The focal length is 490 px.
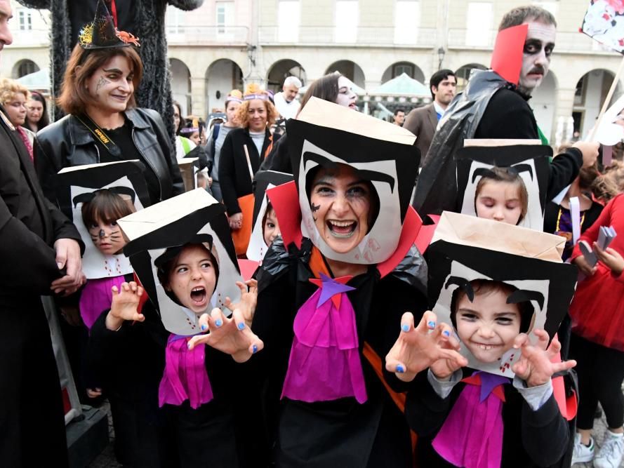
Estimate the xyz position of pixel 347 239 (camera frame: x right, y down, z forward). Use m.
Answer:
(0.12, 0.02, 1.69)

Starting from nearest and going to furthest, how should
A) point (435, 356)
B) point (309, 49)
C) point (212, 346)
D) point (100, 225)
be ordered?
point (435, 356) → point (212, 346) → point (100, 225) → point (309, 49)

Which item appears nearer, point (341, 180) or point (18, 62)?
point (341, 180)

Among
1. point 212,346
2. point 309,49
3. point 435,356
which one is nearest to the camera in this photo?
point 435,356

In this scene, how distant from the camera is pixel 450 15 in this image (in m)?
26.0

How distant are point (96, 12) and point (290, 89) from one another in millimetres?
4071

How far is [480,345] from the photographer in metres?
1.57

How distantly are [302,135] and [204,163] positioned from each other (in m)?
4.22

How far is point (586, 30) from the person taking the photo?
3006 millimetres

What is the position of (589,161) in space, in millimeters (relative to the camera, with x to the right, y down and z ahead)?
(1478, -389, 2619)

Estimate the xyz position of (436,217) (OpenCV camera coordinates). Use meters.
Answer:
(0.59, -0.08, 2.33)

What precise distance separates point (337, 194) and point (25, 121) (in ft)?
15.6

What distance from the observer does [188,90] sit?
2966 cm

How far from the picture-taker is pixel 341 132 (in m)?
1.57

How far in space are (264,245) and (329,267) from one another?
0.97 m

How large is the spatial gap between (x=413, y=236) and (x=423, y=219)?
944 mm

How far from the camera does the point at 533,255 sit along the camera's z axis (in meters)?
1.49

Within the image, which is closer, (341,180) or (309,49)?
(341,180)

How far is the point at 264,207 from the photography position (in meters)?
2.79

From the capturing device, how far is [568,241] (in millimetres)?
3044

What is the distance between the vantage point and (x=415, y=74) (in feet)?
94.6

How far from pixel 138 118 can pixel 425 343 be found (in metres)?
2.16

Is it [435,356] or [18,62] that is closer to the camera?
[435,356]
